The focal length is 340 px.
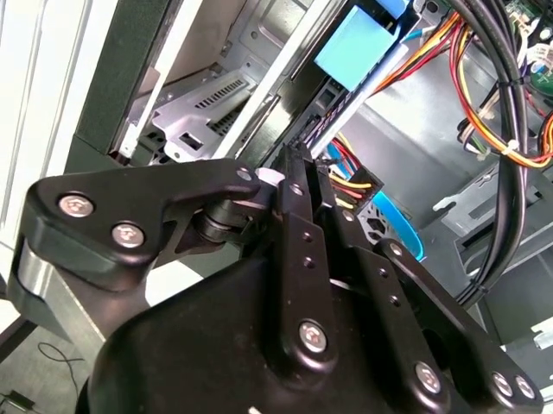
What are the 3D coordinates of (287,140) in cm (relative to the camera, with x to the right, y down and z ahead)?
(0.6, -3.2, 16.7)

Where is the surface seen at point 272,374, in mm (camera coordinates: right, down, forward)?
(-1, 32, 63)

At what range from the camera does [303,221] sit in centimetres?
10.2

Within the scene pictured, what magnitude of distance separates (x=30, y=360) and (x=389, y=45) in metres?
3.07

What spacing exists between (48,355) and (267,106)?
2855mm

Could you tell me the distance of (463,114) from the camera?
0.28m

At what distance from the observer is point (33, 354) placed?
2329mm

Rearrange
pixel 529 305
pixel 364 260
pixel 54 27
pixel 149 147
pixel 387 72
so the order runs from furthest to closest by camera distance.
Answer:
pixel 54 27 → pixel 529 305 → pixel 149 147 → pixel 387 72 → pixel 364 260

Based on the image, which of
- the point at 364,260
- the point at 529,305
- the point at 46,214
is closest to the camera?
the point at 46,214

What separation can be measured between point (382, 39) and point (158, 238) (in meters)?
0.12

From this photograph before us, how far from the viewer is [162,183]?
0.297 feet

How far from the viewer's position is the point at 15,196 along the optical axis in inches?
18.18

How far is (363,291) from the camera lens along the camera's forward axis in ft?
0.29

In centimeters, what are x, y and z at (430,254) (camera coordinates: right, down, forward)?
(13.5, 4.4, 29.6)

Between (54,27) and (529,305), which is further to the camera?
(54,27)

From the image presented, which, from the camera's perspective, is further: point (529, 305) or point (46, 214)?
point (529, 305)

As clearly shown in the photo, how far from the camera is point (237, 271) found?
0.08 metres

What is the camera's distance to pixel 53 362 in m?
2.34

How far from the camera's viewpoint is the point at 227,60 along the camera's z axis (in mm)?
302

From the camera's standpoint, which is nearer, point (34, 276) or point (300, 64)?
point (34, 276)

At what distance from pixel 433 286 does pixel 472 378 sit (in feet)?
0.10

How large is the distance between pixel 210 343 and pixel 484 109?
0.23 m

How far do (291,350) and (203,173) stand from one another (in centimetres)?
6.1
